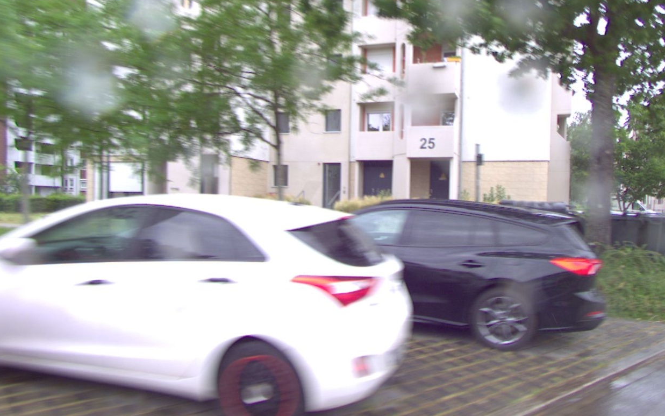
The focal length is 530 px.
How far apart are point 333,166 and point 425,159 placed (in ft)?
17.6

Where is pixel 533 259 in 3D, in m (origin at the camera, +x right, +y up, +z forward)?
(2.04, -0.50, 5.34)

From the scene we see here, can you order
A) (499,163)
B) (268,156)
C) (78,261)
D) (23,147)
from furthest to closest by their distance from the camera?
(268,156)
(499,163)
(23,147)
(78,261)

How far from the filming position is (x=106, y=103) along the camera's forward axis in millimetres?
9381

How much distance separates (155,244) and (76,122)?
29.9ft

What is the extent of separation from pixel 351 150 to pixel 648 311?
65.1 feet

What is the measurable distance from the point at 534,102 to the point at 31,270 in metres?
22.6

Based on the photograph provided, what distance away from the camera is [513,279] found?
539 centimetres

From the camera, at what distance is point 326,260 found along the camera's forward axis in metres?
3.46

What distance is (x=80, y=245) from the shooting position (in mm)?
3840

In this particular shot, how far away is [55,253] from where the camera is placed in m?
4.05

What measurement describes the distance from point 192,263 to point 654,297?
658 centimetres

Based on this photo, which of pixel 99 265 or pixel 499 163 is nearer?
pixel 99 265

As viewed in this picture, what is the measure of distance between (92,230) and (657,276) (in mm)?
7570

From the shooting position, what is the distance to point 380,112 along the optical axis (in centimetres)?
2578

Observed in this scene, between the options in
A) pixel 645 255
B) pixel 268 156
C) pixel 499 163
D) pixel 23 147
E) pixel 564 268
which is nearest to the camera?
pixel 564 268

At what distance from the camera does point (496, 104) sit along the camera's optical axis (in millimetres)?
23675

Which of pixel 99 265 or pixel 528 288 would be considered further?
pixel 528 288

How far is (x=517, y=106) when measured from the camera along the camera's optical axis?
23.3 meters

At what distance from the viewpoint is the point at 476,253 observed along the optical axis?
216 inches

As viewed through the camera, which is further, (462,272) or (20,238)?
(462,272)

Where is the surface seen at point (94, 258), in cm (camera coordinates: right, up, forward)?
(-172, -35, 393)

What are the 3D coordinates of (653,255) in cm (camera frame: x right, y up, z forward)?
(514, -74, 835)
